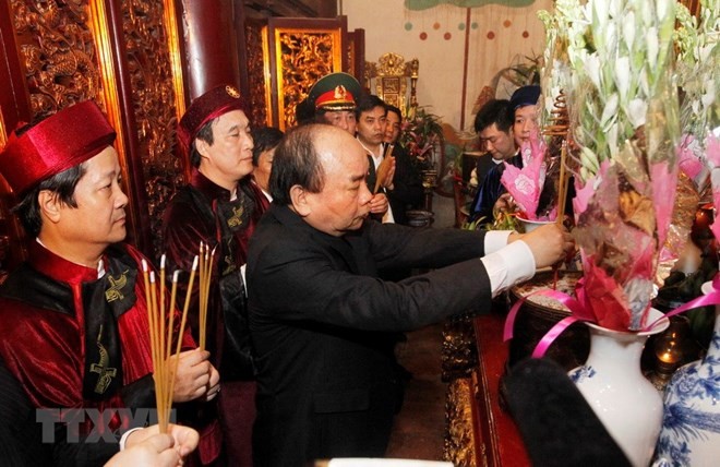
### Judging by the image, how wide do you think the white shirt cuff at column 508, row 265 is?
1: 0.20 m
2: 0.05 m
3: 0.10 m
3

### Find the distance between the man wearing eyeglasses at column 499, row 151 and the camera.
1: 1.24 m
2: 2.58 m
2

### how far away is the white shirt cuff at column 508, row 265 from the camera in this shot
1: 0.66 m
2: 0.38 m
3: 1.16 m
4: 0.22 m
3

